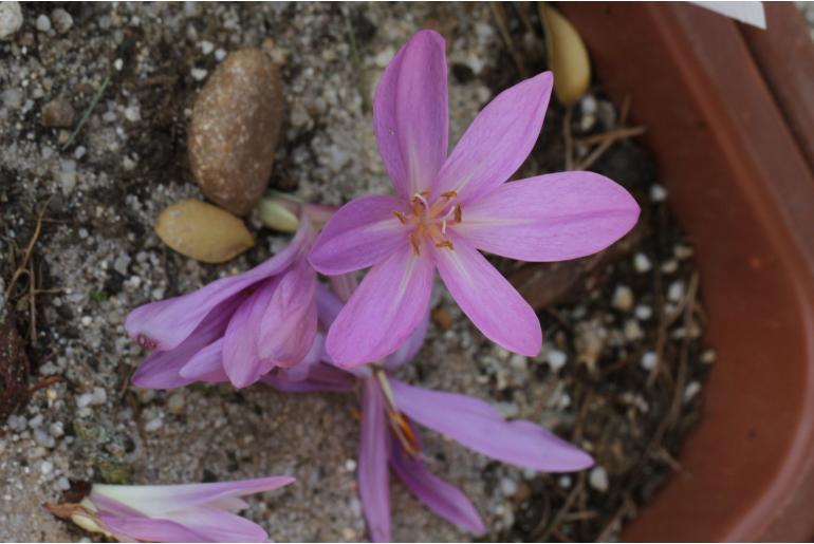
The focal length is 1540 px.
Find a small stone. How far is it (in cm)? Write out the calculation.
Pixel: (237, 129)
Edges: (224, 207), (250, 49)
Apparent size = sqrt((250 - 224)^2 + (207 - 49)^2) = 160 px
Actual size: about 2.9 cm
Distance = focal length * actual size / apparent size = 1540 * 2.9 / 160 = 27.9 cm
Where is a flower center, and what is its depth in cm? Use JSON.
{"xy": [431, 219], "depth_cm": 25.0}
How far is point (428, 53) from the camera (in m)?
0.239
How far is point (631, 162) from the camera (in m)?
0.328
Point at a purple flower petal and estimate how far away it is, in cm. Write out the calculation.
Pixel: (489, 429)
Edges: (390, 385), (587, 467)
Apparent size = sqrt((587 - 390)^2 + (467 - 385)^2) = 213 px
Actual size: about 4.0 cm
Distance = focal length * actual size / apparent size = 1540 * 4.0 / 213 = 28.9 cm
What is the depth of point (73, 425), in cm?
27.1
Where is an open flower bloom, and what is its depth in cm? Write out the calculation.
Pixel: (456, 211)
Edges: (338, 363), (551, 75)
Apparent size = sqrt((551 - 338)^2 + (363 - 75)^2) = 358 px
Actual size: about 5.7 cm
Distance = focal length * actual size / apparent size = 1540 * 5.7 / 358 = 24.5 cm
